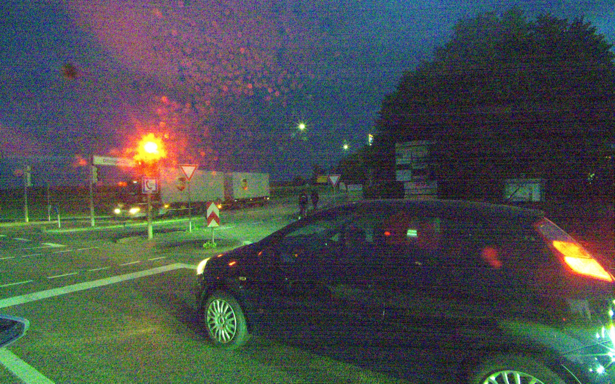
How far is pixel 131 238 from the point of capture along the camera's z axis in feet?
39.0

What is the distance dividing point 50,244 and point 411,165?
2532 cm

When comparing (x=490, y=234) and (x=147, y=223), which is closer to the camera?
(x=490, y=234)

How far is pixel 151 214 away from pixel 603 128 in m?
29.7

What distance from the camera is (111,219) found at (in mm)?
24265

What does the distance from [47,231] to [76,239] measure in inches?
178

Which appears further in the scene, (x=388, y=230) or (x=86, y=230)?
(x=86, y=230)

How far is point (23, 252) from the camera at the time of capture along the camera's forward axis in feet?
30.0

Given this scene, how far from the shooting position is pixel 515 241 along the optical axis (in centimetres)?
198

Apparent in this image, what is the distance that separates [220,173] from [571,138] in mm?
27926

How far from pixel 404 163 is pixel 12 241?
2355cm

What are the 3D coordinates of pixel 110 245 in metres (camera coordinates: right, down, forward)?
(-6.61, 1.55, 10.54)

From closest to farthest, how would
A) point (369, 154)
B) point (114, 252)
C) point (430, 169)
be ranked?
point (114, 252) → point (430, 169) → point (369, 154)

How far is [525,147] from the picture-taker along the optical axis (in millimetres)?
19259

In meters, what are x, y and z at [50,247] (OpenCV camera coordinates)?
(-8.34, 1.54, 10.20)

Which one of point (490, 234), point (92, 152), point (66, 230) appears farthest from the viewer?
point (92, 152)

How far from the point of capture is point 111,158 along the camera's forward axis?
17.9 m

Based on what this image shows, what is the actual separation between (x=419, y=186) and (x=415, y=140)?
136 inches

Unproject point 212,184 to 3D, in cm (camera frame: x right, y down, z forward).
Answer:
(-930, -121, 3052)

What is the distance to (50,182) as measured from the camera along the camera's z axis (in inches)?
1105

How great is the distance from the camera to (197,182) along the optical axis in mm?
28756

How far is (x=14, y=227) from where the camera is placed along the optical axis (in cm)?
1768
